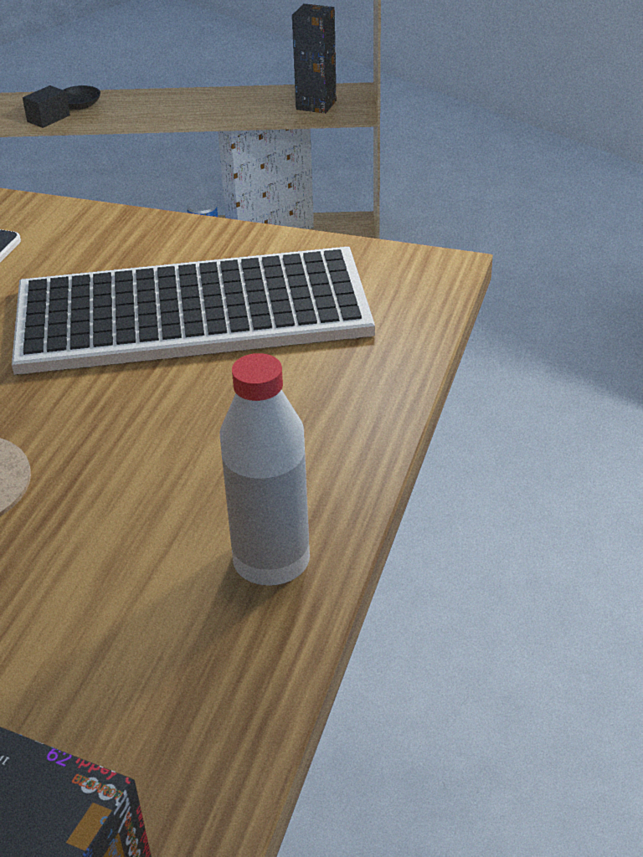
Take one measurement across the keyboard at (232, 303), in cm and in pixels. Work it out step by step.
Real size ~ 29.9 cm
Edges: (15, 327), (362, 290)
Size in pixels = sqrt((362 - 15)**2 + (327 - 290)**2) = 349 px
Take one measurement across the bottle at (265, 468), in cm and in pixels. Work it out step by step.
Real size ~ 5.1 cm
Edges: (223, 471), (305, 466)
Size in pixels = sqrt((305 - 223)**2 + (471 - 466)**2) = 82 px
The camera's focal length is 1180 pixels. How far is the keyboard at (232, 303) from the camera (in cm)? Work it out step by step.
Distance from the camera = focal length * real size / size in pixels = 1180 * 29.9 / 349 = 101.1 cm
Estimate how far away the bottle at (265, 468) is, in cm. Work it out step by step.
Distance from the camera = focal length * real size / size in pixels = 1180 * 5.1 / 82 = 73.4 cm
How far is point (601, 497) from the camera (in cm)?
203.5
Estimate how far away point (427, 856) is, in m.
1.525
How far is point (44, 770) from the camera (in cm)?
57.8
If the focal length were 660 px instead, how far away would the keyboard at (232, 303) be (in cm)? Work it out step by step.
Distance from the camera = focal length * real size / size in pixels = 660 * 29.9 / 349 = 56.5 cm
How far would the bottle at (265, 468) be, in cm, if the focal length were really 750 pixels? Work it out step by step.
Distance from the camera = focal length * real size / size in pixels = 750 * 5.1 / 82 = 46.6 cm
